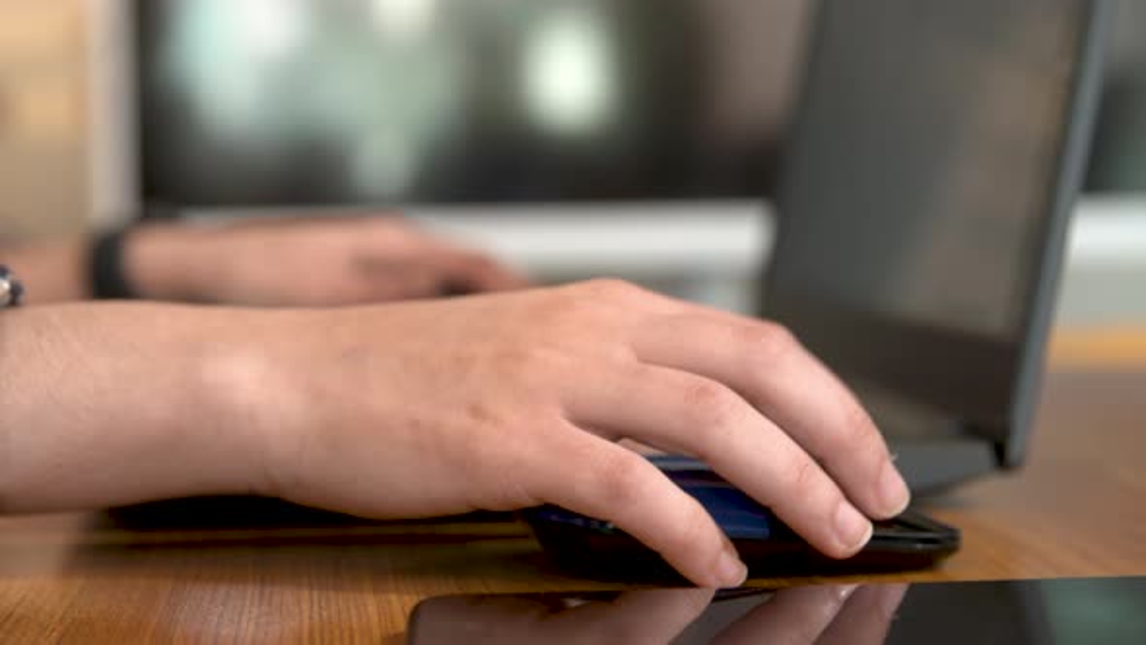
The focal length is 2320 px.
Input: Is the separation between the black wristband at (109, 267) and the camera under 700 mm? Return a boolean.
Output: false
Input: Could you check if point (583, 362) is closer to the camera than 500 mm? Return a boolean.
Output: false
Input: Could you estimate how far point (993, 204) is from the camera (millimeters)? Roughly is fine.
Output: roughly 1116 mm
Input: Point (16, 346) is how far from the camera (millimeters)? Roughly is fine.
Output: roughly 976 mm
